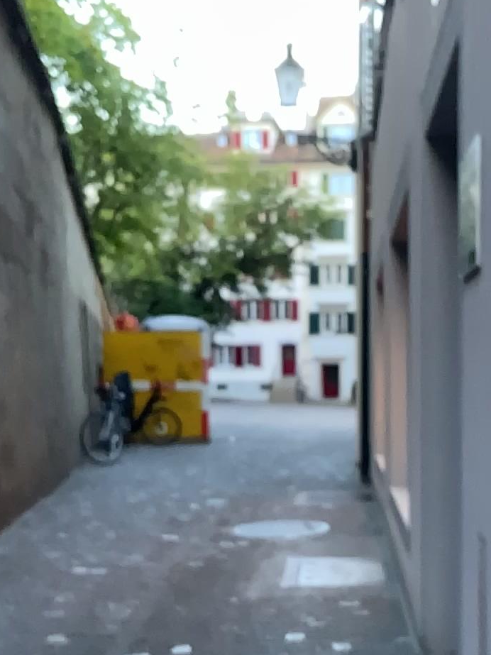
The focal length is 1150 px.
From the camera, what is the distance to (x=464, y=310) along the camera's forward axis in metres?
2.57

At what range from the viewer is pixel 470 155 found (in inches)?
95.7

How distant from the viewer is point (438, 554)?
3884 mm

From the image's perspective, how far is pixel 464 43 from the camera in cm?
240

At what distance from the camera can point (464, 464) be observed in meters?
2.55
